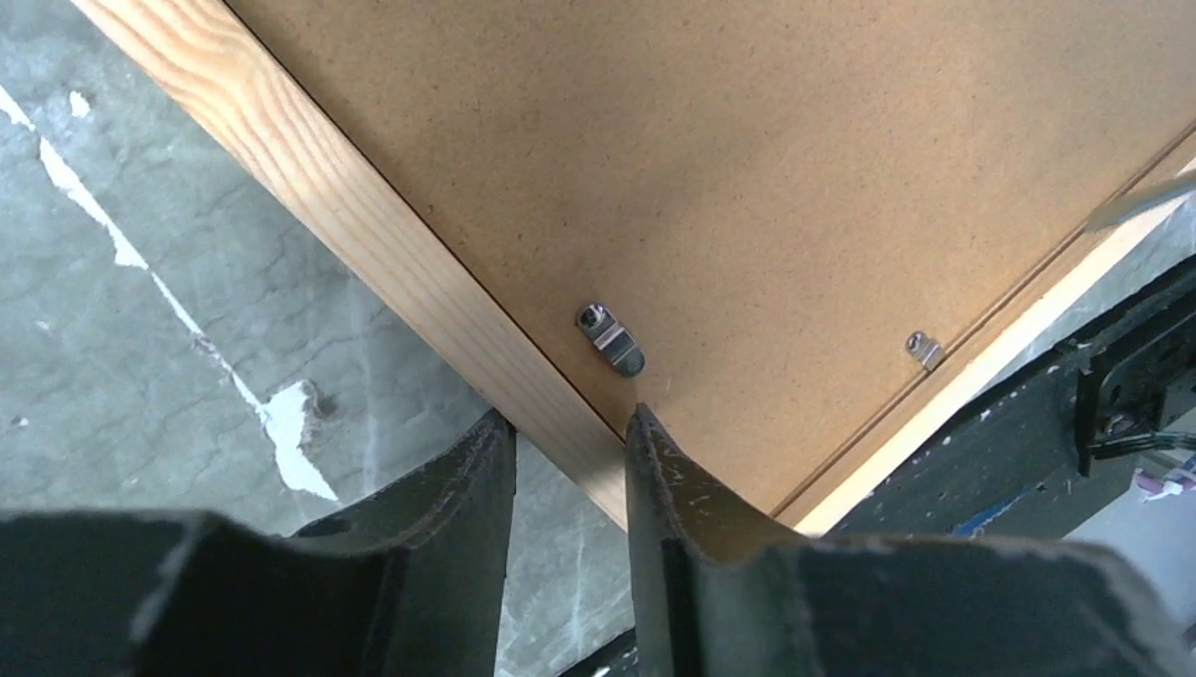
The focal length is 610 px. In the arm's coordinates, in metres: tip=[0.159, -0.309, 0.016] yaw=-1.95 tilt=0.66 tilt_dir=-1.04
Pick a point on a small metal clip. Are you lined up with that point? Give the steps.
Small metal clip: at (614, 342)
Going straight down, the gripper lands at: (571, 413)
Gap right in the picture: about 0.009 m
Gap up in the picture: about 0.019 m
Picture right, in the arm's axes = (cos(yaw), sin(yaw)) = (cos(-1.95), sin(-1.95)) = (-0.370, -0.929)
Picture up, in the arm's axes = (-sin(yaw), cos(yaw)) = (0.929, -0.370)
Move = gap right * picture right + gap up * picture up = 0.009 * (-0.370, -0.929) + 0.019 * (0.929, -0.370) = (0.014, -0.015) m
New position = tip + move = (0.159, -0.309) + (0.014, -0.015) = (0.173, -0.324) m
Distance to move = sqrt(0.014^2 + (-0.015)^2) = 0.021 m
Lined up (within 0.02 m)? 0.021 >= 0.02, so no
